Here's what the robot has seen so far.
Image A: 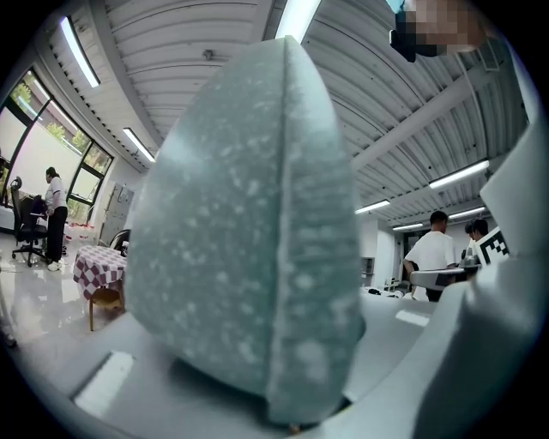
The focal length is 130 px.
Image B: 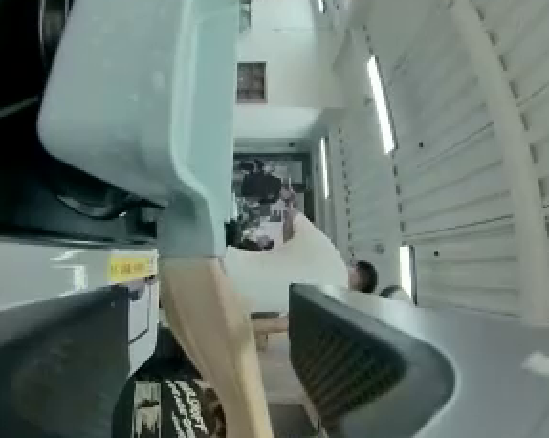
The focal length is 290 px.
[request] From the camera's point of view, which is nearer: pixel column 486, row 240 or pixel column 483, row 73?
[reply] pixel column 483, row 73
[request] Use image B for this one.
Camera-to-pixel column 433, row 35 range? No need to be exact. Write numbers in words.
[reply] eight feet
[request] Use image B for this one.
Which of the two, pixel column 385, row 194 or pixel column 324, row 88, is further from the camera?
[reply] pixel column 324, row 88
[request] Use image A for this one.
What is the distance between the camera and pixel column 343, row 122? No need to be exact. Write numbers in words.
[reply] five feet
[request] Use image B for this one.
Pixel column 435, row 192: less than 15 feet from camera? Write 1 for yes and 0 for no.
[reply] 1
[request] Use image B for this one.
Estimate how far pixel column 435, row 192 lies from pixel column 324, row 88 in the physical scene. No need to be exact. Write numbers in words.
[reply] ten feet
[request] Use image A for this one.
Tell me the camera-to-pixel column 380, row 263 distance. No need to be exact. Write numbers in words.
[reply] thirteen feet
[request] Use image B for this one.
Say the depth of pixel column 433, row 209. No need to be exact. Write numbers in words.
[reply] ten feet
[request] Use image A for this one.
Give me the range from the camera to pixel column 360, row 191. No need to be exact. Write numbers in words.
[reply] ten feet
